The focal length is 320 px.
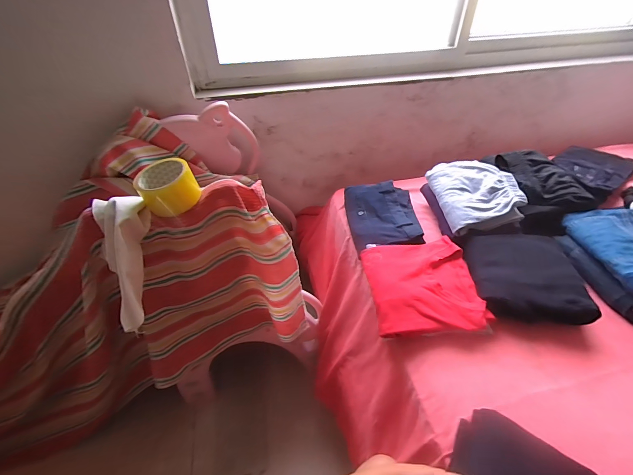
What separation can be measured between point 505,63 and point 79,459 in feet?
6.17

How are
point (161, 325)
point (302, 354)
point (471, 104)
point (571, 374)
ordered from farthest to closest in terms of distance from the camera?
point (471, 104)
point (302, 354)
point (161, 325)
point (571, 374)

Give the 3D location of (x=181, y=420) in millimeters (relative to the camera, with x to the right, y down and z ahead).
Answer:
(-492, 670, 1160)

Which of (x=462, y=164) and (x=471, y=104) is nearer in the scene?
(x=462, y=164)

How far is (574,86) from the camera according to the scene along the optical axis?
3.690 ft

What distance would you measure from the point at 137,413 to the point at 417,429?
0.89 meters

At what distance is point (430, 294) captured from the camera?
643 millimetres

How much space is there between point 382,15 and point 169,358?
1168 mm

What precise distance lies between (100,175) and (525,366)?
107.0 centimetres

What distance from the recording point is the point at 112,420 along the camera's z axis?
940 millimetres

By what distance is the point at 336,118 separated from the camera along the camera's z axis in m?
1.07

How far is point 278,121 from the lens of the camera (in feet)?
3.29

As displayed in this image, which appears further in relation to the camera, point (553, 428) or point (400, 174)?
point (400, 174)

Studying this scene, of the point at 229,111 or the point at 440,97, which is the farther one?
the point at 440,97

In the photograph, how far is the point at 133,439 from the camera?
1.05 m

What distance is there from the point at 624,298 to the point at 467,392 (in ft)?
1.33

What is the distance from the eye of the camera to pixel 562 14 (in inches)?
53.89

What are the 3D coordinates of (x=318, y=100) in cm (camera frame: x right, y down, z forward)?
(0.6, -43.8, 101.6)

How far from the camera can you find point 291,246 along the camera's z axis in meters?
0.67

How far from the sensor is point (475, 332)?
2.070ft

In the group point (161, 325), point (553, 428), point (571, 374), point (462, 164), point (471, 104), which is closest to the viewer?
point (553, 428)

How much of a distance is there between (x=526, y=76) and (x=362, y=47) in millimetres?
566

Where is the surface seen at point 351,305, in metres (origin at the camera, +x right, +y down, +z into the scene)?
(0.090, 0.173, 0.805)
